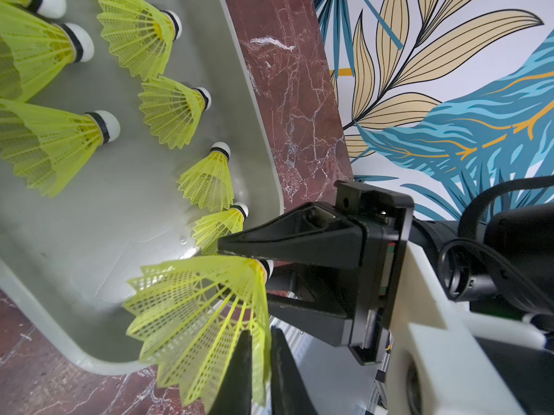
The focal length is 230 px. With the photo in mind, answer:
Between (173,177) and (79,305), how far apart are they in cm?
14.3

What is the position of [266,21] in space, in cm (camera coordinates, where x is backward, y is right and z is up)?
(-39.2, -2.0, 29.4)

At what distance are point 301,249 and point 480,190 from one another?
25.00 inches

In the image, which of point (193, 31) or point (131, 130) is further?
point (193, 31)

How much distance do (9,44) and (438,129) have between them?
26.90 inches

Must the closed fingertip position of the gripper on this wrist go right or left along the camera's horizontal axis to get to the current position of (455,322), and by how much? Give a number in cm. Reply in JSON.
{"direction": "right", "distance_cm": 6.4}

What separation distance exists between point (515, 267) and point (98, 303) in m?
0.306

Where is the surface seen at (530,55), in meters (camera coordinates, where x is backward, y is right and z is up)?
(-0.430, 0.434, 0.245)

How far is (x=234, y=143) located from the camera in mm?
324

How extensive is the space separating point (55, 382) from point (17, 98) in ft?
0.694

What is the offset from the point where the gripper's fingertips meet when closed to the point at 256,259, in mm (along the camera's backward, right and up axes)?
(-39, -5, 22)

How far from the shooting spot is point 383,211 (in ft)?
0.464

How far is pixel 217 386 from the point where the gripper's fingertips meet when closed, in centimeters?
3.2

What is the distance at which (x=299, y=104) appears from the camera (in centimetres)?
46.6

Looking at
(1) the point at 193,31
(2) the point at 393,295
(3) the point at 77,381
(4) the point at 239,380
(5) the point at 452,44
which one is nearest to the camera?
(4) the point at 239,380

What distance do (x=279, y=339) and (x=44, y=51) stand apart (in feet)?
0.757

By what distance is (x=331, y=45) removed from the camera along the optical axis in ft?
1.916

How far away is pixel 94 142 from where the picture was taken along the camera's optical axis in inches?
7.17

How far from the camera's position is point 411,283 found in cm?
11.8

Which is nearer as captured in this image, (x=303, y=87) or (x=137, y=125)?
(x=137, y=125)

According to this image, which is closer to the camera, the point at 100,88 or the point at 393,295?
the point at 393,295

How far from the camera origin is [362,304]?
136mm

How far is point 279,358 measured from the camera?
2.99 inches

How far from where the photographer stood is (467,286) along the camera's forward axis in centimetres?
16.5

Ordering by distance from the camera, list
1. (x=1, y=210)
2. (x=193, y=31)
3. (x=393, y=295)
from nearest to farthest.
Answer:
(x=393, y=295) → (x=1, y=210) → (x=193, y=31)

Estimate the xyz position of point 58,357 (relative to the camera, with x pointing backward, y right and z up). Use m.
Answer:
(-0.186, -0.187, -0.120)

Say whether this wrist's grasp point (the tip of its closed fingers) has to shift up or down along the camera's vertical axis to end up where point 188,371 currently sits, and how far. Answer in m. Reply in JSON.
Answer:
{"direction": "down", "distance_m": 0.023}
